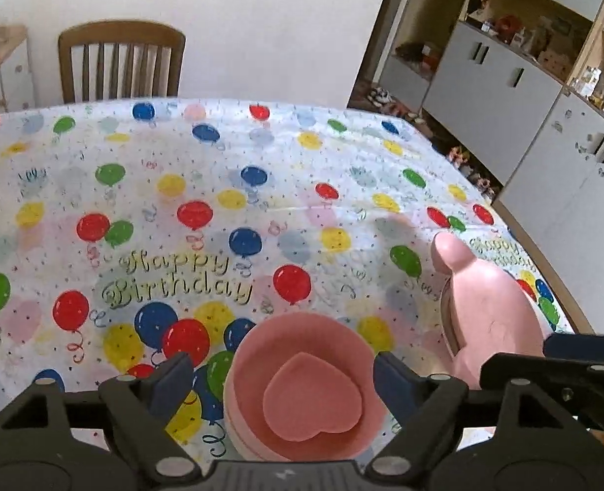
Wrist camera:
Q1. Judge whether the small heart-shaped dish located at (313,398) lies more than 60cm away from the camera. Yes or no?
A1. No

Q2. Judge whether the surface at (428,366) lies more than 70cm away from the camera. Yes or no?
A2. No

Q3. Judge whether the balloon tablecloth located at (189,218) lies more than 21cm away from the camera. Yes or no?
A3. Yes

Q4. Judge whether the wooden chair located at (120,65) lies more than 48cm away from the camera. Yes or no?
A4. Yes

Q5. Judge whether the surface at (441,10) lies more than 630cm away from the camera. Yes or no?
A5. No

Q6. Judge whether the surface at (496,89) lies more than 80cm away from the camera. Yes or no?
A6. Yes

